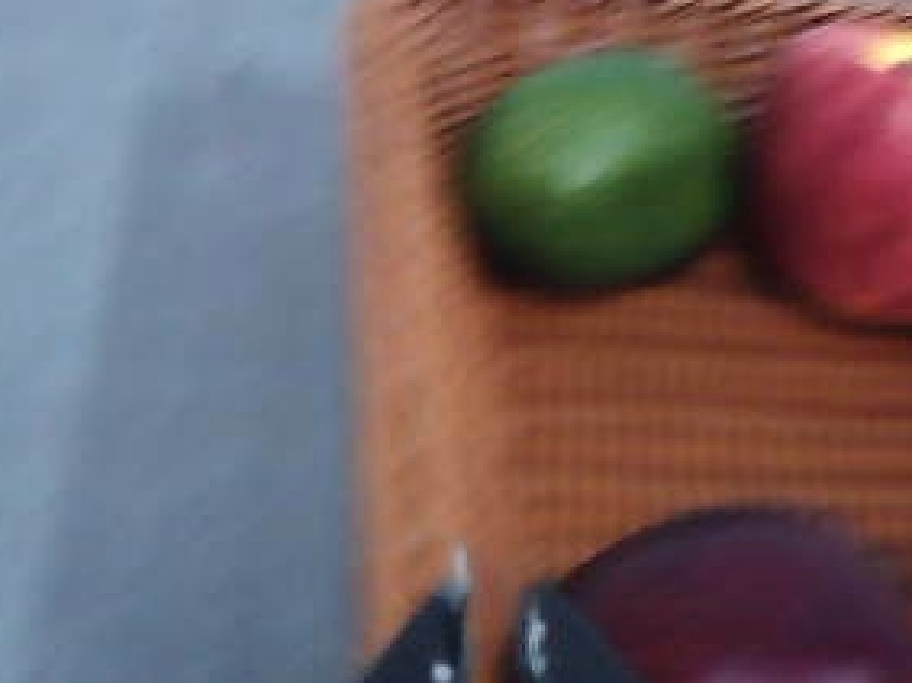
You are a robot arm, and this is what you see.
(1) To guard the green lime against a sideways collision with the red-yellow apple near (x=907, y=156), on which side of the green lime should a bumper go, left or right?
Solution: Right.
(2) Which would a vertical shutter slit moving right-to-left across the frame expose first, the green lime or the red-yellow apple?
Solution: The red-yellow apple.
